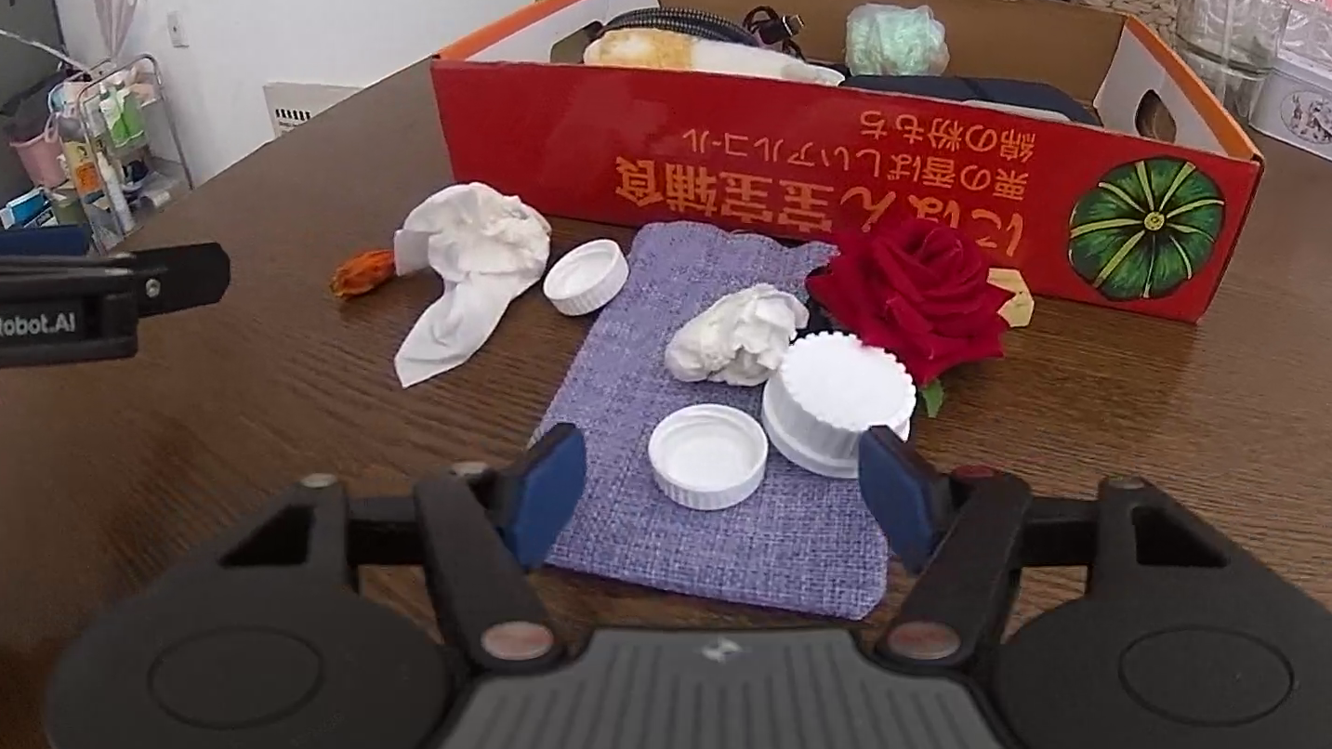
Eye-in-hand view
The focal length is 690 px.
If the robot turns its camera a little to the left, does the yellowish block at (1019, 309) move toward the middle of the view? No
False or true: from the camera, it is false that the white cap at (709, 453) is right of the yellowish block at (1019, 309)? True
